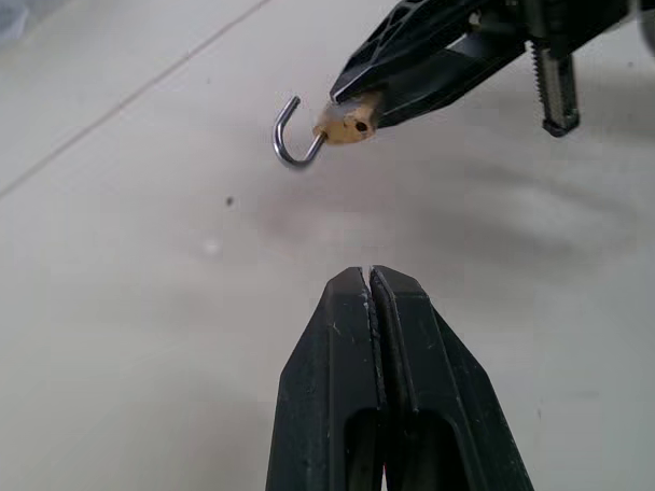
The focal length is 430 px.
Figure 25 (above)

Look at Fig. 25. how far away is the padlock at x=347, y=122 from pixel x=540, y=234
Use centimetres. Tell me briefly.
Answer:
The distance separating pixel x=540, y=234 and the padlock at x=347, y=122 is roughly 9.5 cm.
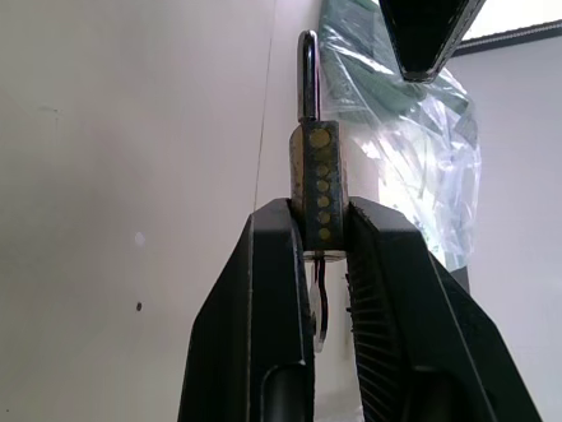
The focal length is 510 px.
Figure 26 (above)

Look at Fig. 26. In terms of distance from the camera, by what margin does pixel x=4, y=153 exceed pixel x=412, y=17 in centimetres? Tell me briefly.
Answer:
The range offset of pixel x=4, y=153 beyond pixel x=412, y=17 is 2.5 cm.
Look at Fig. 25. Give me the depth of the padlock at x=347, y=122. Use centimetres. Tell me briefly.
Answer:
The range from the camera to the padlock at x=347, y=122 is 14.2 cm.
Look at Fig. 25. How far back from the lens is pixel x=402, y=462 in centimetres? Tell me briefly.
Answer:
The camera is separated from pixel x=402, y=462 by 6.1 cm.
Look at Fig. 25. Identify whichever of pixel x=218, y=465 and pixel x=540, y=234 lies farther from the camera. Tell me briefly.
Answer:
Of pixel x=218, y=465 and pixel x=540, y=234, the one with the larger depth is pixel x=540, y=234.
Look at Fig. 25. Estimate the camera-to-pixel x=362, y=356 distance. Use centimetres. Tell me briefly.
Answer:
The distance from the camera to pixel x=362, y=356 is 6.6 cm.
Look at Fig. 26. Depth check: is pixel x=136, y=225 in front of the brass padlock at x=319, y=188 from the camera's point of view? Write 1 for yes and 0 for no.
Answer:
0
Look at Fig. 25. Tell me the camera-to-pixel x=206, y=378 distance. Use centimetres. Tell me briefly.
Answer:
Looking through the camera, pixel x=206, y=378 is about 13.0 cm away.
